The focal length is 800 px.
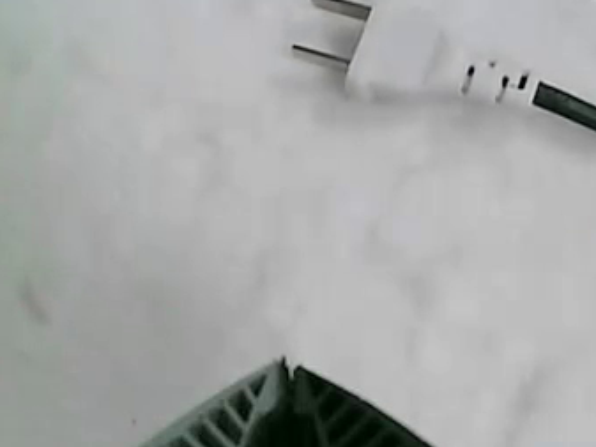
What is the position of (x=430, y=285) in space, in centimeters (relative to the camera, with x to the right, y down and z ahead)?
(2.6, 1.2, 15.5)

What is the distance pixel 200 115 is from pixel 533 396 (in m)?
0.09

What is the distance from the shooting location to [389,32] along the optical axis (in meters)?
0.15

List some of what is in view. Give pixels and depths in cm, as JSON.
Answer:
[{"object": "loose white two-prong plug", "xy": [391, 46], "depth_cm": 15.3}]

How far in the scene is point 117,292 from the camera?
0.16 m

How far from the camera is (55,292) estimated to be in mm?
164

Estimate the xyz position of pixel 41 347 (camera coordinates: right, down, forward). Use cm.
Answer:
(-5.2, 2.5, 16.4)

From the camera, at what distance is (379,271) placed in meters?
0.16

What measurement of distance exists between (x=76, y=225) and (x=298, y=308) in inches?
1.91

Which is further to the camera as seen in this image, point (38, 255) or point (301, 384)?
point (38, 255)

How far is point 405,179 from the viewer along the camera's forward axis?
0.16 m

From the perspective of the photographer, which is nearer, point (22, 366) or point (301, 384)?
point (301, 384)

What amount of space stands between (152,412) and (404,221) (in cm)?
6.2

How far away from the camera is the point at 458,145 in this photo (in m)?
0.16

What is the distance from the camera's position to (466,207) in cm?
15.6

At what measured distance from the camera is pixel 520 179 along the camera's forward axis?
6.11 inches
